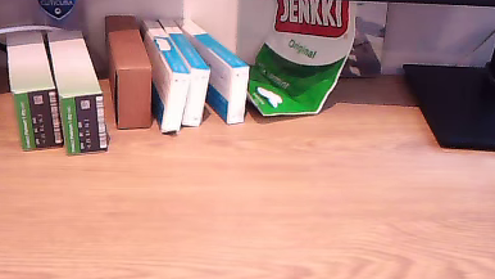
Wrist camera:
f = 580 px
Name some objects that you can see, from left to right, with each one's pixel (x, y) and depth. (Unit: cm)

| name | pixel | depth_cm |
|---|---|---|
| green and white box | [35, 95] | 42.9 |
| green and white box | [81, 98] | 42.5 |
| brown box | [130, 64] | 47.3 |
| blue and white box | [171, 75] | 47.0 |
| blue and white box | [199, 70] | 47.9 |
| blue and white box | [227, 88] | 49.5 |

